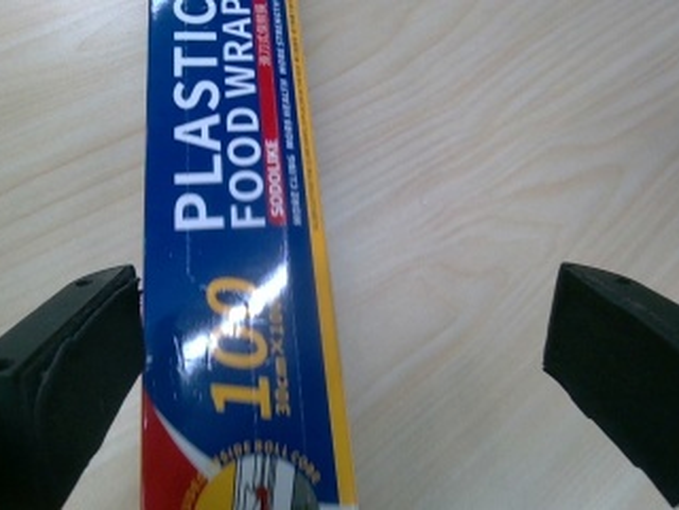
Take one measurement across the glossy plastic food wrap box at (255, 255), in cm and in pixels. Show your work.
Actual size ≈ 4.9 cm
Edge pixels: (145, 255), (325, 255)
Apparent size = 325 − 145 = 180 px
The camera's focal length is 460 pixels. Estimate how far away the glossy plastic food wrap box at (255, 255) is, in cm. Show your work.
Distance from the camera = focal length × actual size ÷ apparent size = 460 × 4.9 ÷ 180 = 12.5 cm
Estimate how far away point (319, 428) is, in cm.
11.3
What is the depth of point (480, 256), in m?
0.202
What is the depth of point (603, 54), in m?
0.259
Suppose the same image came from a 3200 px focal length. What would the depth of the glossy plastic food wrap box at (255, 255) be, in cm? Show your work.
Distance from the camera = focal length × actual size ÷ apparent size = 3200 × 4.9 ÷ 180 = 87.1 cm
